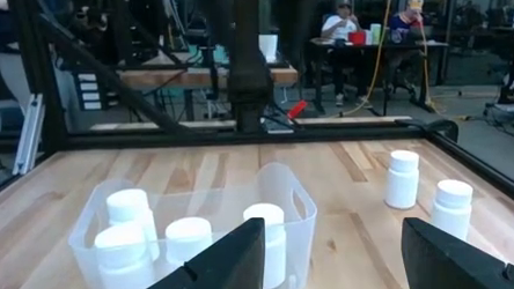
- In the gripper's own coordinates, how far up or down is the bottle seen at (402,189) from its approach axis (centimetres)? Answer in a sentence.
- It's 13.5 cm down.
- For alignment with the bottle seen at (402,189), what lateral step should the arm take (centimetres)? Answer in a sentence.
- That's 11.8 cm right.
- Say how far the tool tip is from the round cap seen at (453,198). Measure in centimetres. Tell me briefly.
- approx 31.8 cm
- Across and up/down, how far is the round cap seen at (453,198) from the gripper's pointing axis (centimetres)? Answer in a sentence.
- You'd move 14.4 cm right and 10.4 cm down.
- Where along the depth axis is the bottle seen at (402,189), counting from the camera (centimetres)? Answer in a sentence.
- It's 49.8 cm away.
